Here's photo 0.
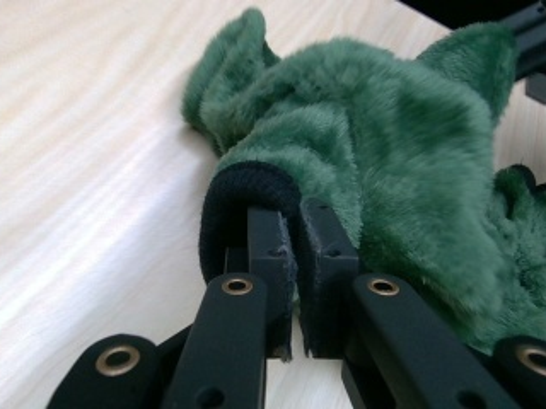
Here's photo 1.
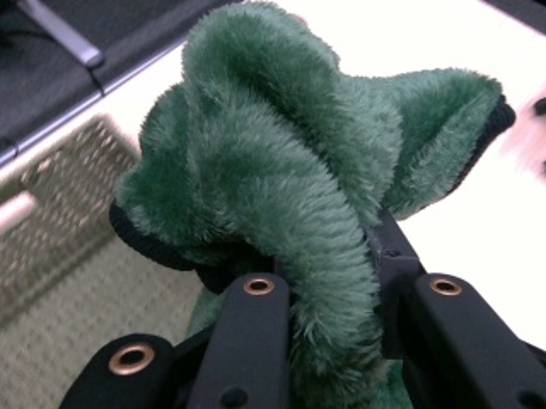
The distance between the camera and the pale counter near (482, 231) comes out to 400 mm.
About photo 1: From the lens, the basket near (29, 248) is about 369 mm away.
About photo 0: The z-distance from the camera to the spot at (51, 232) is 160 mm.
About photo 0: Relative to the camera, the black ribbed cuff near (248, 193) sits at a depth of 93 mm.
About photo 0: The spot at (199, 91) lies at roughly 204 mm from the camera.
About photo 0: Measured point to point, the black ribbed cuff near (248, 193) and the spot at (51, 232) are 116 mm apart.
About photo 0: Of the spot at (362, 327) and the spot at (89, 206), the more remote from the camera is the spot at (89, 206).
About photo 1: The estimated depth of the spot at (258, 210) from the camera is 82 mm.
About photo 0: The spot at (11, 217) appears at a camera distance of 158 mm.
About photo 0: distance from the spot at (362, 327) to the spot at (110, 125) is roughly 180 mm
